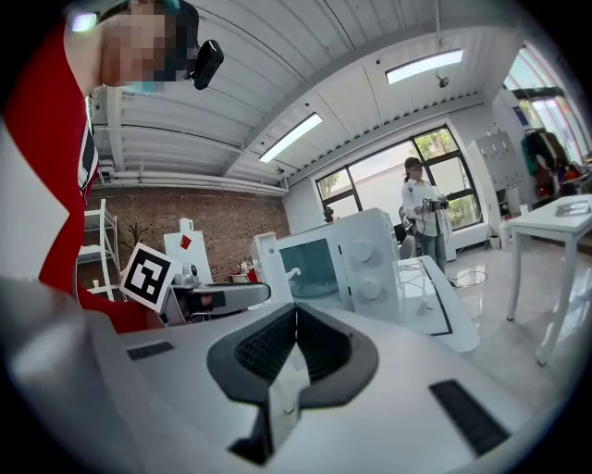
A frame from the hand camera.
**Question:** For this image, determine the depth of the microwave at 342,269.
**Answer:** about 0.27 metres

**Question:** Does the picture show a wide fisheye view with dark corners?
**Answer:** Yes, the view is strongly curved and the corners of the picture are dark.

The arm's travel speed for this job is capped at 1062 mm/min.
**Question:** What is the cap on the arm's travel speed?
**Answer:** The arm's travel speed is capped at 1062 mm/min.

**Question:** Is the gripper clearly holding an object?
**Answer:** No, I can't make out any object clearly held between the dark gripper fingers.

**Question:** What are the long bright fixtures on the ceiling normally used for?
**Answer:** They are normally used to light the room.

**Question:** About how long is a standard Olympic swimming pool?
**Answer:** A standard Olympic swimming pool is 50 metres long.

